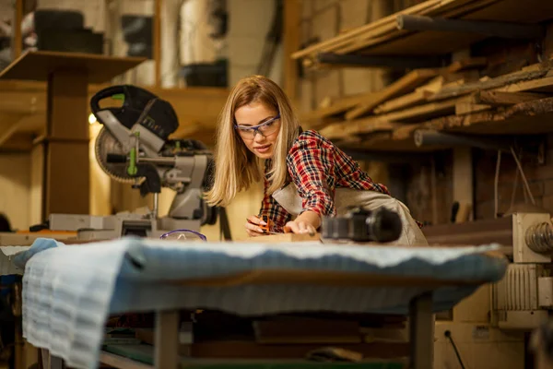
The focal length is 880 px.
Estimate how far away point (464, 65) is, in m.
4.547
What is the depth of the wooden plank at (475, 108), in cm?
391.4
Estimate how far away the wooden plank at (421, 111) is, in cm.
439.5
